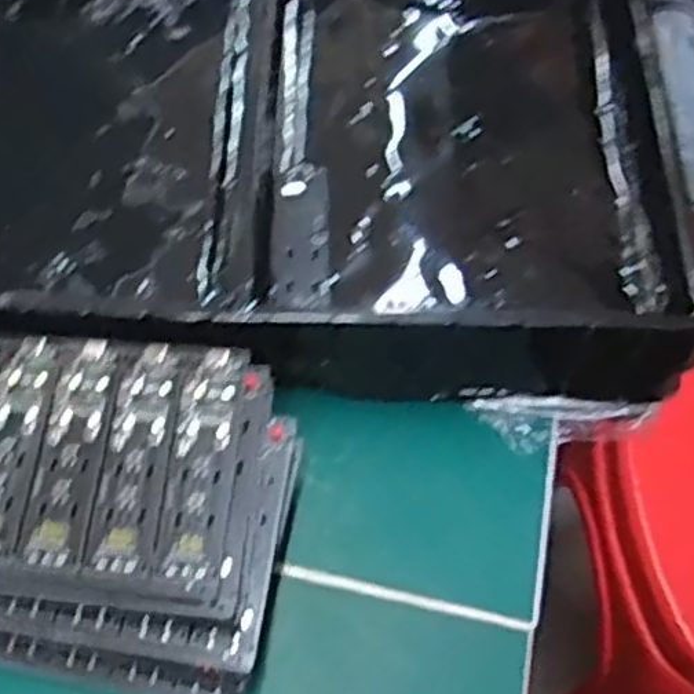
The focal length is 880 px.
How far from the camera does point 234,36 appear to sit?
1.555ft

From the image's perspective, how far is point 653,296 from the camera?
399mm

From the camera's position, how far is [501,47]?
19.42 inches

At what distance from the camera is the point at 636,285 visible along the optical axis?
1.333 ft

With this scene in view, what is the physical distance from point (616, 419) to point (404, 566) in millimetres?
113

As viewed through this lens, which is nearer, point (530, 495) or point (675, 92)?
point (530, 495)

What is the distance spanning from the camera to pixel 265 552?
0.327m

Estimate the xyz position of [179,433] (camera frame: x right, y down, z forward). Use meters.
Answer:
(-0.063, 0.033, 0.327)

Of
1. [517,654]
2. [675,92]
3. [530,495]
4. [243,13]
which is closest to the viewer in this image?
[517,654]

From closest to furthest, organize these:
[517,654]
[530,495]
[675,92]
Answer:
[517,654], [530,495], [675,92]

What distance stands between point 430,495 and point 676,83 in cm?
56.5

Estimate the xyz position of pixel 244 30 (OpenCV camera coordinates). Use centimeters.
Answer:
(-5.5, -16.5, 47.1)

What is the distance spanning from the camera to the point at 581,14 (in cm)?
51.4

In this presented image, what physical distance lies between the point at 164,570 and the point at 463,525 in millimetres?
140

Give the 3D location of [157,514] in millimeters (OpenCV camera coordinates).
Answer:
(-68, 60, 309)

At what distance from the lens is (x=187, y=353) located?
0.346 metres

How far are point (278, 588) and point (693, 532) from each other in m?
0.464

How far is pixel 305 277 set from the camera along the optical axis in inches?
15.84

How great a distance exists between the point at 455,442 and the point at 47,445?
17.9 centimetres

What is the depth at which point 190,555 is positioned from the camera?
299 millimetres

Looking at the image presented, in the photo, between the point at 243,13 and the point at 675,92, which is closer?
the point at 243,13

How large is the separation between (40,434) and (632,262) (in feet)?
0.870
